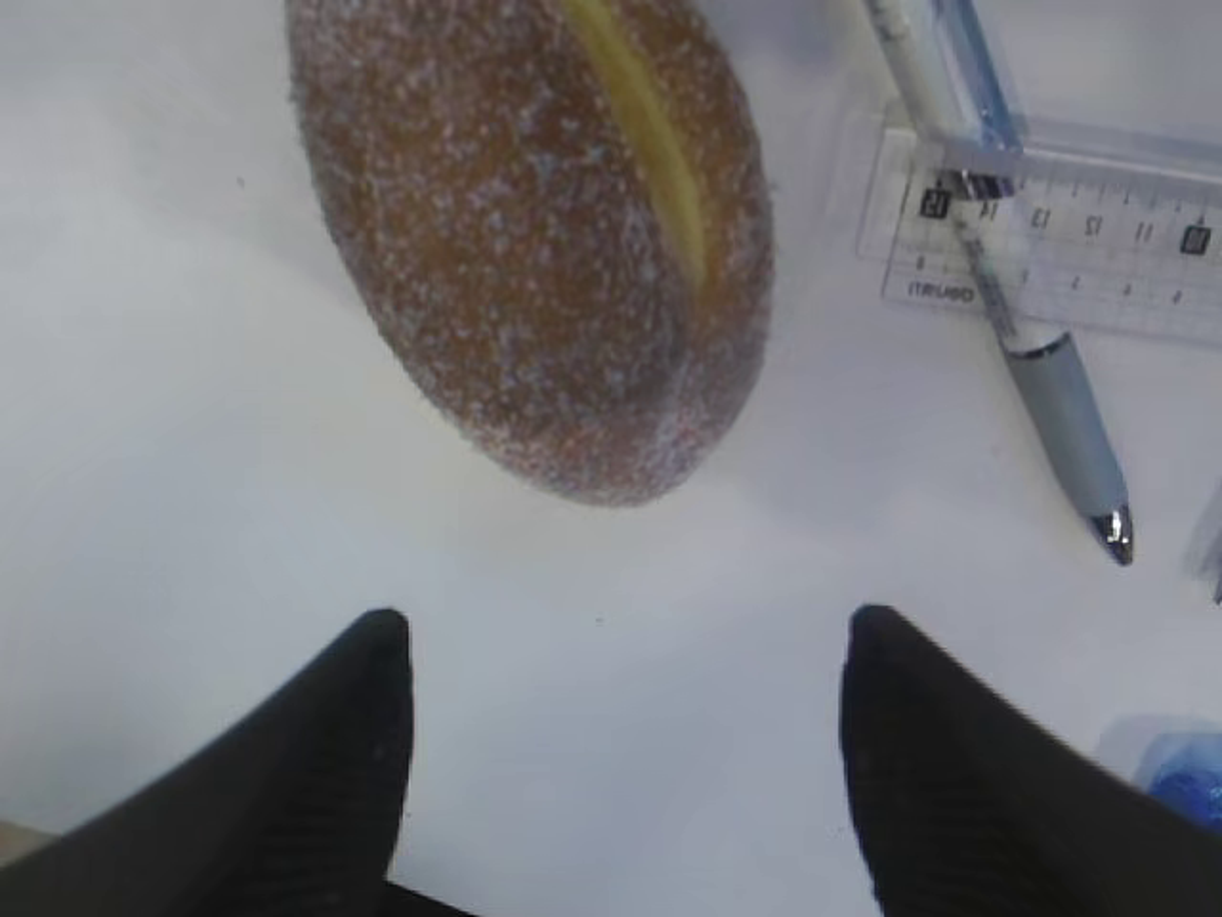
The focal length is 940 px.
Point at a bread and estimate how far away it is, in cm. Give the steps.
Location: (541, 182)
Endpoints: (342, 252), (772, 252)
Span in the image = 772 - 342 = 430 px
Actual span: about 5.9 cm
Distance = focal length * actual span / span in the image = 940 * 5.9 / 430 = 12.9 cm
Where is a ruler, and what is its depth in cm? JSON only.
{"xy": [1100, 243], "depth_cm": 17.8}
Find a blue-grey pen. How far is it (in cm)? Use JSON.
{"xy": [930, 39], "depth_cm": 16.9}
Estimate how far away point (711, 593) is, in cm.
20.7
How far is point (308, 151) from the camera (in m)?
0.127
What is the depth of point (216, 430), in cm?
19.0
